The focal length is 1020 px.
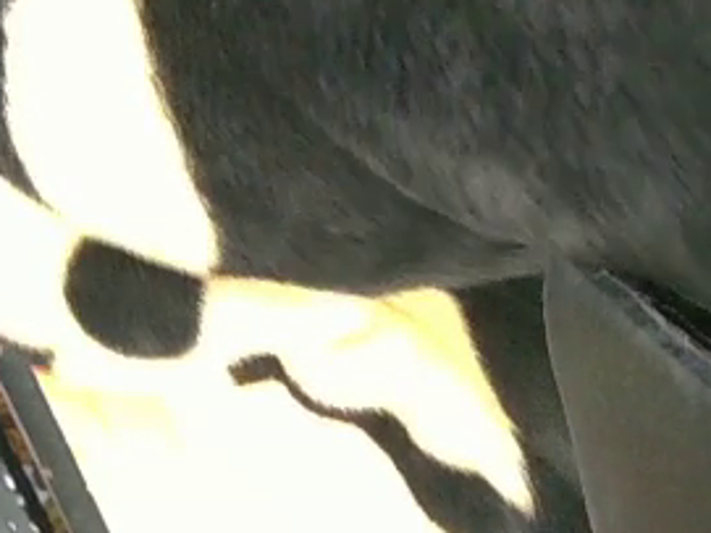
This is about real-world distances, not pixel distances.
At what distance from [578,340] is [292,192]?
0.04m

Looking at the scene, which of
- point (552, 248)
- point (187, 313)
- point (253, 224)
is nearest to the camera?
point (552, 248)

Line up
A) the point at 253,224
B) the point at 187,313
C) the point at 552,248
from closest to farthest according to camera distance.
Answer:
the point at 552,248, the point at 253,224, the point at 187,313

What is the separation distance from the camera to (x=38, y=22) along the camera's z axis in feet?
0.51

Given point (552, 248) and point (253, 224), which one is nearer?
point (552, 248)

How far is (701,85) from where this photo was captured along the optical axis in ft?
0.32

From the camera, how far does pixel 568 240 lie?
0.389 ft

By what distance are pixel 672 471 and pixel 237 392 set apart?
0.907 feet

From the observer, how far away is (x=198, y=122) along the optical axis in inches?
5.70

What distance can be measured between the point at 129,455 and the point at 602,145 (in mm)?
318

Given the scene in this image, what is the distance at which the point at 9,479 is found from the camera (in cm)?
41.3

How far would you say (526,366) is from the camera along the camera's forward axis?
16.4cm

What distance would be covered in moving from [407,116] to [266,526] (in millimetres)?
284

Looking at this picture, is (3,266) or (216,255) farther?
(3,266)

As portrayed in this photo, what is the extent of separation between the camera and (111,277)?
0.619ft

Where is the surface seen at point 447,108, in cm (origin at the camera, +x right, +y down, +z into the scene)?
(1.1, -1.8, 11.8)

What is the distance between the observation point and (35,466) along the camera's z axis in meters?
0.42

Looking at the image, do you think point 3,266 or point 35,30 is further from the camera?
point 3,266

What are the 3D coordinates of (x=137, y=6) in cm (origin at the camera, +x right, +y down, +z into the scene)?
(-3.1, -3.7, 14.2)

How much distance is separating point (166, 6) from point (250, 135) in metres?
0.02

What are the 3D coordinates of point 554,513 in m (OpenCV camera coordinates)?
(0.031, 0.038, 0.170)

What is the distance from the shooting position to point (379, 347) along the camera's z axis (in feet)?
0.61

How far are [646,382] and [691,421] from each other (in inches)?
0.44
